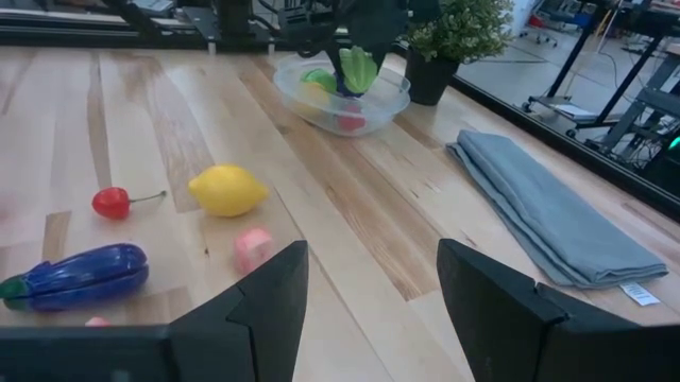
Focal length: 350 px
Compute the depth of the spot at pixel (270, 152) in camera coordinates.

38.1cm.

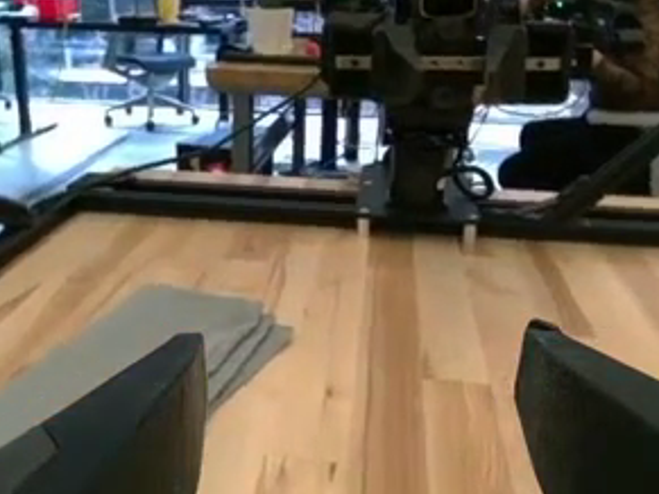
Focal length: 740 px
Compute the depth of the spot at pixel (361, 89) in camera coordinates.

60.6cm.

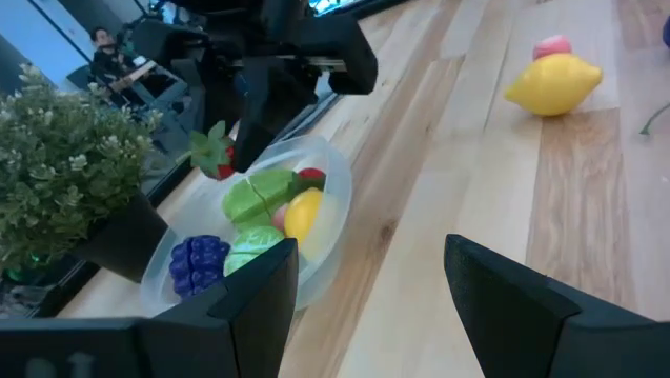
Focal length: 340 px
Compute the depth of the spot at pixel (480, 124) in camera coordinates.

30.0cm.

